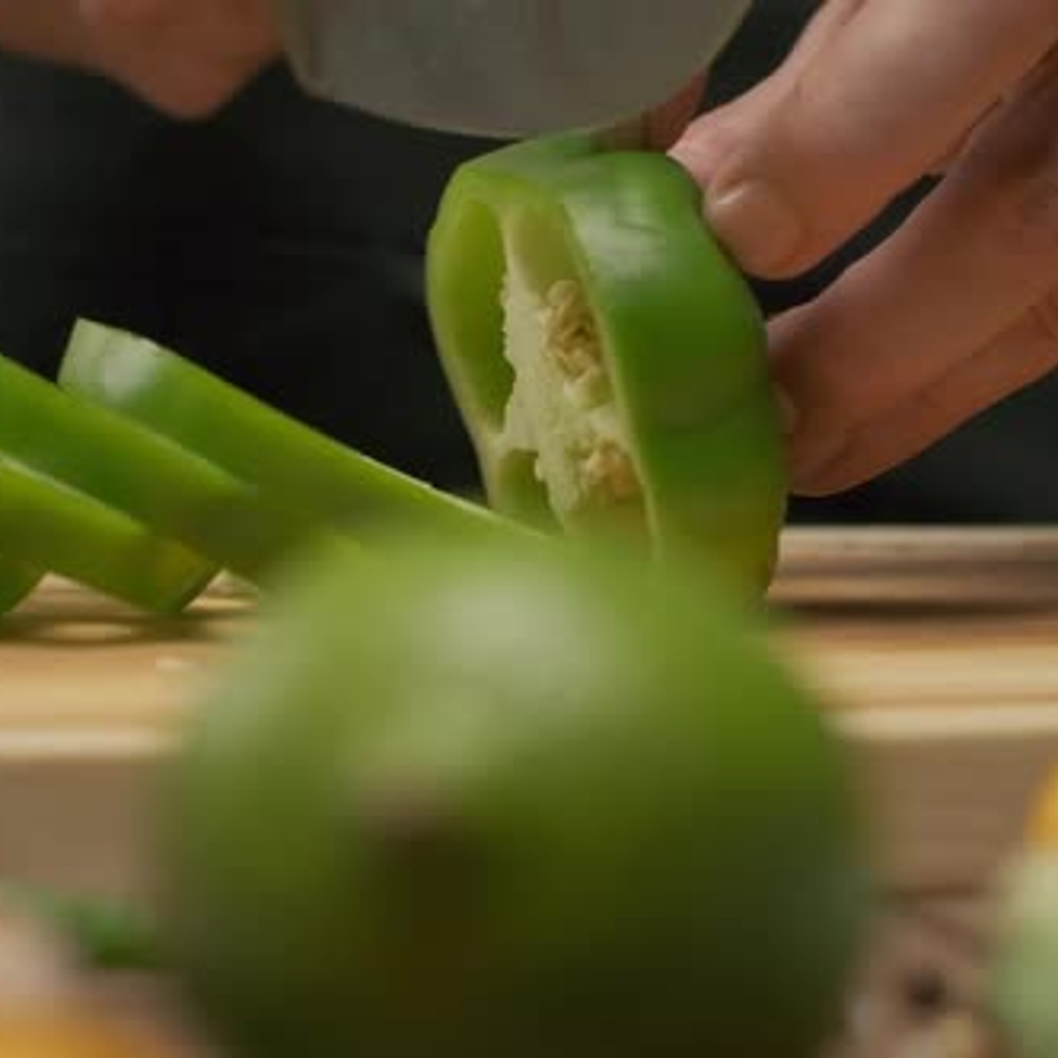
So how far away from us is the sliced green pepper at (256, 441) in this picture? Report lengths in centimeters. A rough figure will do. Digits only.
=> 65
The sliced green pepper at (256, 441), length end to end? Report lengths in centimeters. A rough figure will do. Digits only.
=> 7
